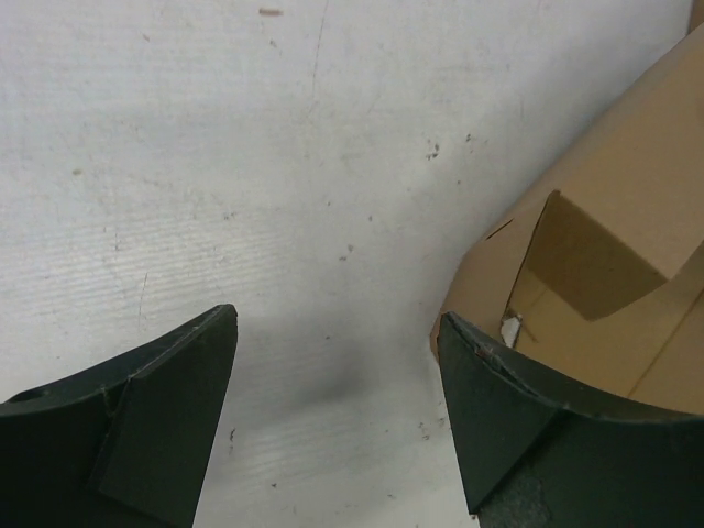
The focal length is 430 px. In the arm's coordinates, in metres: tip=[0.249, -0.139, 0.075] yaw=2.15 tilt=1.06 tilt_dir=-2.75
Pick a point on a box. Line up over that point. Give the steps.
Box: at (587, 272)
Going straight down, the gripper lands at: (297, 322)
Error right in the image ≈ 0.112 m
Error up in the image ≈ 0.022 m
Image right, in the arm's axes = (cos(yaw), sin(yaw)) = (cos(2.15), sin(2.15)) = (-0.547, 0.837)
Image up, in the arm's axes = (-sin(yaw), cos(yaw)) = (-0.837, -0.547)
Move = error right × image right + error up × image up = 0.112 × (-0.547, 0.837) + 0.022 × (-0.837, -0.547) = (-0.080, 0.082) m
New position = tip + move = (0.249, -0.139) + (-0.080, 0.082) = (0.169, -0.057) m
Length of the move = √((-0.080)² + 0.082²) = 0.115 m
Lined up before moving (within 0.02 m)? 0.115 ≥ 0.02, so no
